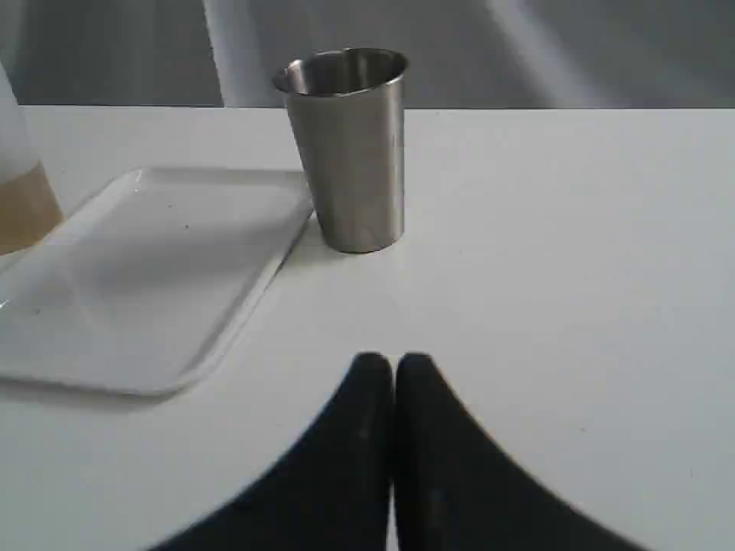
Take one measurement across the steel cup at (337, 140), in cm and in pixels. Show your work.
Actual size ≈ 14.2 cm
Endpoints: (335, 249), (340, 50)
Size in pixels = sqrt((340 - 335)^2 + (249 - 50)^2) = 199 px
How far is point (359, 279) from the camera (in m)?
0.463
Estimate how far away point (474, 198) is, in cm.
54.8
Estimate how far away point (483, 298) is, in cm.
43.6
